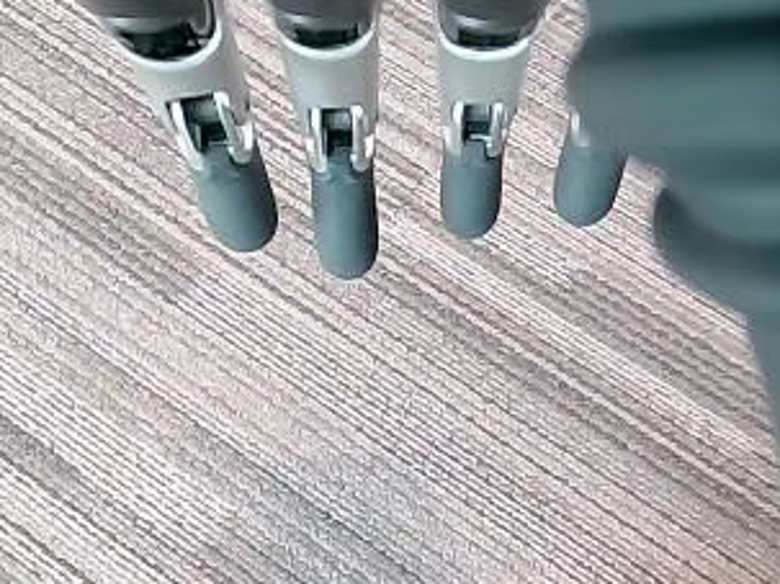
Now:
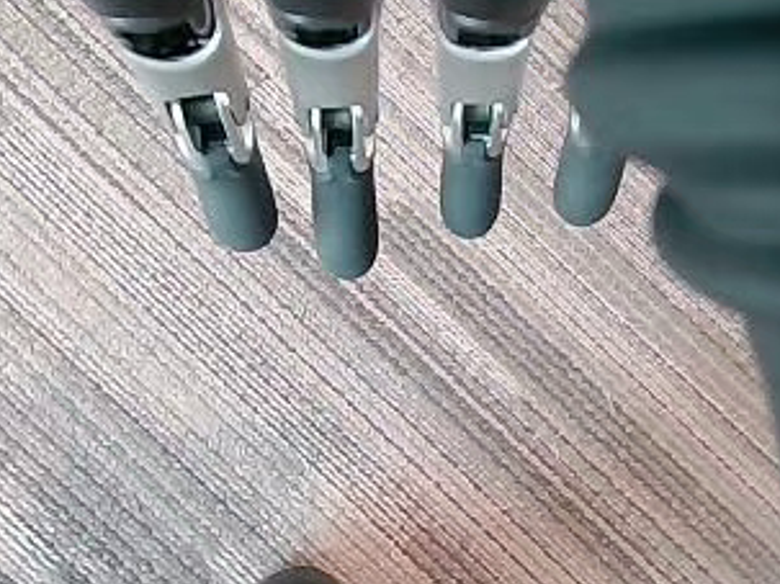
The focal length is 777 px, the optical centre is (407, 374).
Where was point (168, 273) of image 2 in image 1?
[371, 389]
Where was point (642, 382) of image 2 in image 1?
out of view
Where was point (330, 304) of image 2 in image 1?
[534, 390]
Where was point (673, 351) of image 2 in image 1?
out of view
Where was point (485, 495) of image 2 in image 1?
[740, 567]
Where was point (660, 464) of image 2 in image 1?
out of view
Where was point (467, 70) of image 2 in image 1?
on the gripper
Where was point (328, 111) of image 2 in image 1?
on the gripper
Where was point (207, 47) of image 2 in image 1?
on the gripper
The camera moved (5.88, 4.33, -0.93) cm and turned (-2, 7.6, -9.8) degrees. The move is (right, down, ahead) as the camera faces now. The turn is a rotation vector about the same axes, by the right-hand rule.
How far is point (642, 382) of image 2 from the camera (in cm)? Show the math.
Same point in image 1: out of view, so can't triangulate
Depth by eye ≈ 46.1 cm
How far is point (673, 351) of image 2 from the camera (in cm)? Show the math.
Same point in image 1: out of view, so can't triangulate
Depth by eye ≈ 46.8 cm
